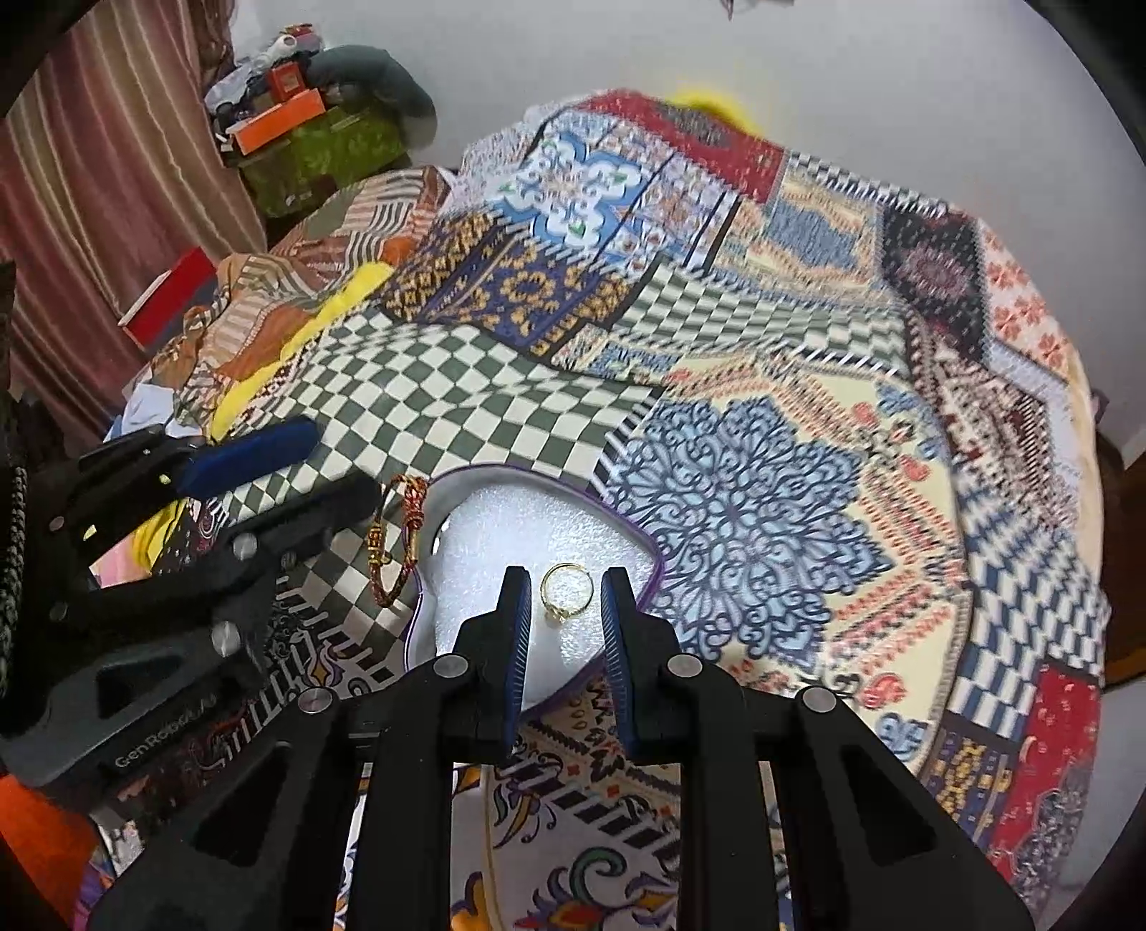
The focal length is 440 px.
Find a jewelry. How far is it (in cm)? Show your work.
Location: (555, 612)
Opposite edges: (553, 565), (579, 613)
Apparent size = √((579 - 553)² + (613 - 565)²) = 55 px
True size ≈ 2.0 cm
Depth = focal length × true size / apparent size = 440 × 2.0 / 55 = 16.0 cm
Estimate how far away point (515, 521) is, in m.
0.17
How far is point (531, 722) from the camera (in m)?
0.15
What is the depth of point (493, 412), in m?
0.23
